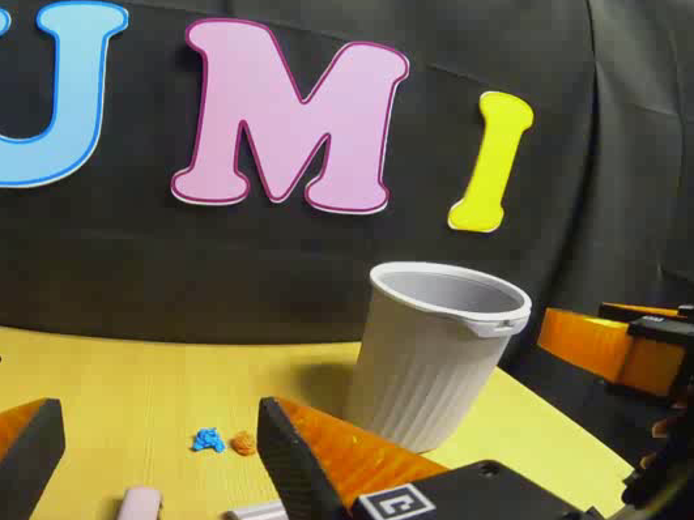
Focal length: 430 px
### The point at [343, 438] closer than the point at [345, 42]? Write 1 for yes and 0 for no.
1

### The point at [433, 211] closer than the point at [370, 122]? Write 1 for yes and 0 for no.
0

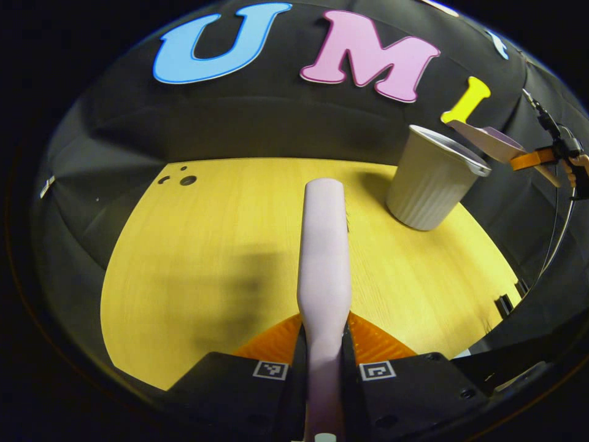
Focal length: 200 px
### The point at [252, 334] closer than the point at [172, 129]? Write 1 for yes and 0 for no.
1

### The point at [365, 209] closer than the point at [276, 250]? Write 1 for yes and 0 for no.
0

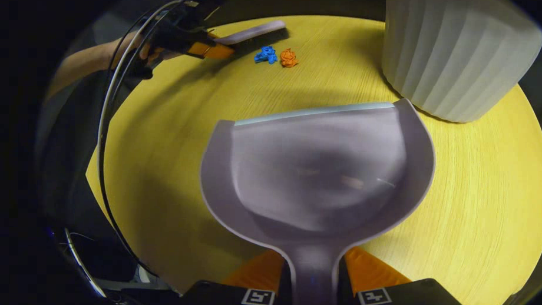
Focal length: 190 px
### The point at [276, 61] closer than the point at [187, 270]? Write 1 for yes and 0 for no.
0

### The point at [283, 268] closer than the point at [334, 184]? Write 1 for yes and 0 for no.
1

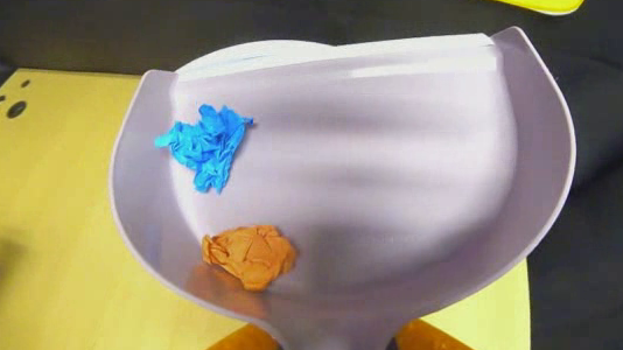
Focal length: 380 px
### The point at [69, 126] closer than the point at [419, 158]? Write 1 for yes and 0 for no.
0

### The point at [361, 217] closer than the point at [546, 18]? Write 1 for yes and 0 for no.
1

